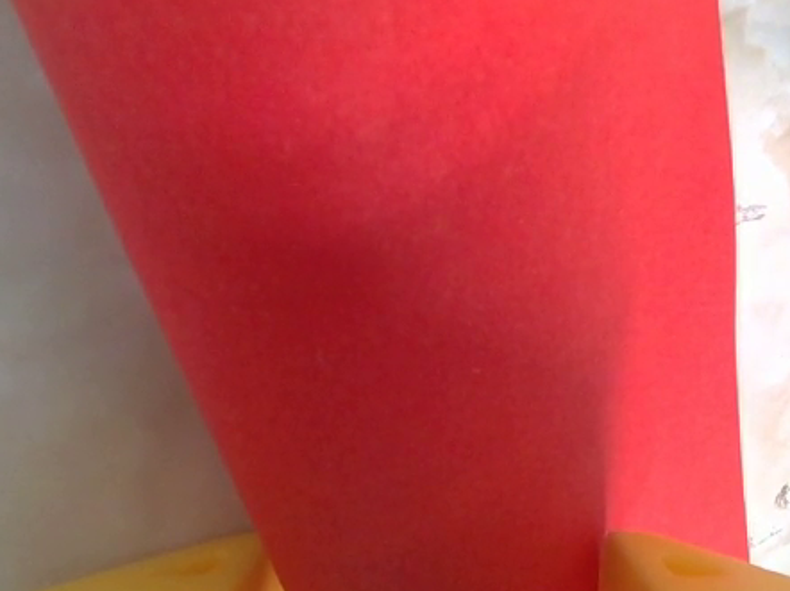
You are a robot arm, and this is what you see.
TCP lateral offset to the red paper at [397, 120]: Left 0.5 centimetres
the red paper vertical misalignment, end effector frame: Up 5.8 centimetres
